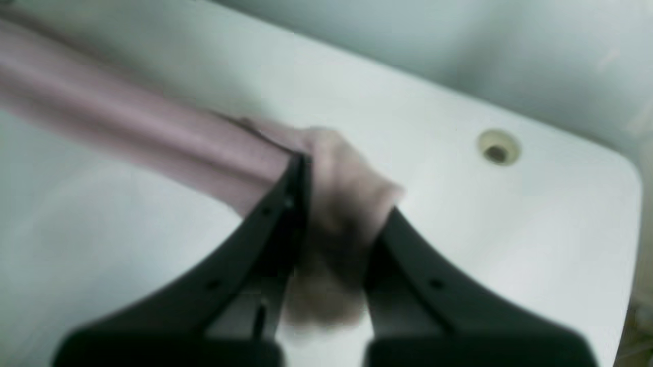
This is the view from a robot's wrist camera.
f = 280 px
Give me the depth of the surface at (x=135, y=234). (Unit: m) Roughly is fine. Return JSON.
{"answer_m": 0.39}
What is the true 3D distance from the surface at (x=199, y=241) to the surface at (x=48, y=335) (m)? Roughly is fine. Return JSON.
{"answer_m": 0.21}
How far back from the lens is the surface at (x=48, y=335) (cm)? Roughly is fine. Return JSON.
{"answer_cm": 35}
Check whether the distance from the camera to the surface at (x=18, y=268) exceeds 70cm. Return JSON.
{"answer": false}
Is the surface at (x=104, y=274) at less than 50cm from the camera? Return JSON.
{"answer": true}
